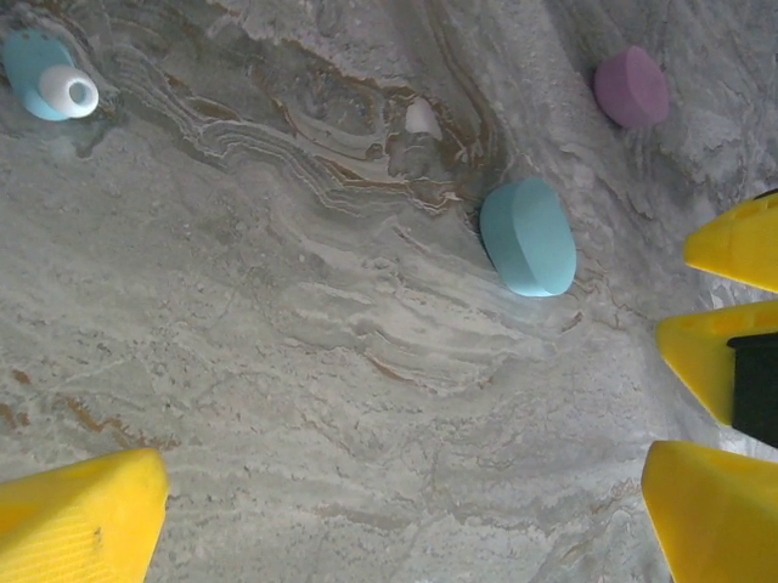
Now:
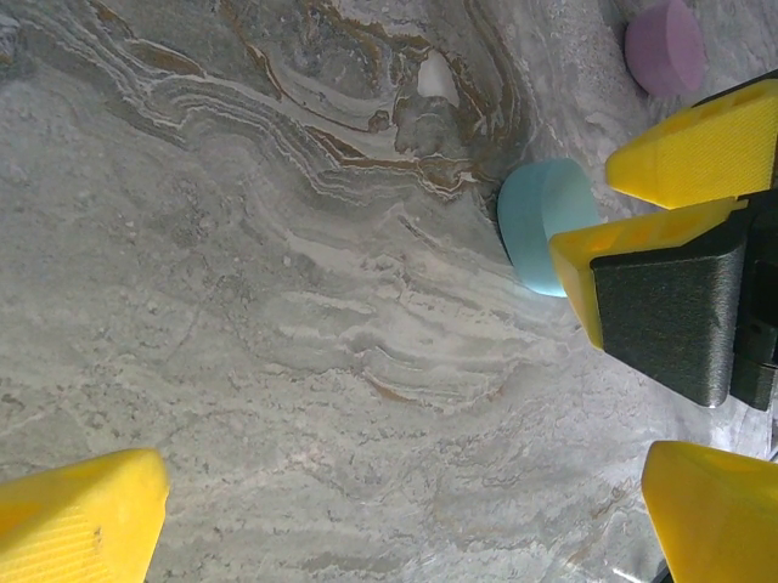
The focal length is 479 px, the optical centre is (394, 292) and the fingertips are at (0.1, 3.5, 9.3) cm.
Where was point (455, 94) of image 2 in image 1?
[438, 130]
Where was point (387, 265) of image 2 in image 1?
[383, 265]
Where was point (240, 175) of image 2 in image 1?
[266, 192]
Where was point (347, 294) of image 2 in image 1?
[350, 287]
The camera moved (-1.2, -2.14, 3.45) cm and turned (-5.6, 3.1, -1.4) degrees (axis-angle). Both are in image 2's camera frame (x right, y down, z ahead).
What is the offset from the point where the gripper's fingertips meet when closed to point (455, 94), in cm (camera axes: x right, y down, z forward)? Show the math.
In image 1: (438, 130)
Lens distortion: small
Without the rotation = (438, 130) rotated by (5.6, -3.1, 1.4) degrees = (418, 77)
Disparity in x = 418 - 455 = -37 px
Pixels from centre = 418 - 394 = 24 px
Depth = (focal length * move right - pixels from centre * move ahead) / disparity = (479 * (-1.2) - 24 * 3.45) / (-37) = (-574.8 - 82.8) / (-37) = -657.6 / (-37) = 17.8 cm
Right of the camera = (x - centre x) * depth / focal length = (455 - 394) * 17.8 / 479 = 2.3 cm
Down from the camera = (y - centre y) * depth / focal length = (94 - 292) * 17.8 / 479 = -7.4 cm
Offset = (right, down, depth) - fingertips = (2.3, -7.4, 17.8) - (0.1, 3.5, 9.3) = (2.2, -10.9, 8.5) cm
Between the fingers? no
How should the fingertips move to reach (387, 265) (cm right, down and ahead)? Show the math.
In image 1: (383, 265)
Lens distortion: small
Without the rotation = (383, 265) rotated by (5.6, -3.1, 1.4) degrees = (358, 217)
Disparity in y = 217 - 265 = -48 px
Pixels from centre = 217 - 292 = -75 px
Depth = (focal length * move down - pixels from centre * move ahead) / disparity = (479 * (-2.14) - (-75) * 3.45) / (-48) = (-1025.06 - (-258.75)) / (-48) = -766.31 / (-48) = 16.0 cm
Right of the camera = (x - centre x) * depth / focal length = (387 - 394) * 16.0 / 479 = -0.2 cm
Down from the camera = (y - centre y) * depth / focal length = (265 - 292) * 16.0 / 479 = -0.9 cm
Offset = (right, down, depth) - fingertips = (-0.2, -0.9, 16.0) - (0.1, 3.5, 9.3) = (-0.3, -4.4, 6.7) cm
Between the fingers? no
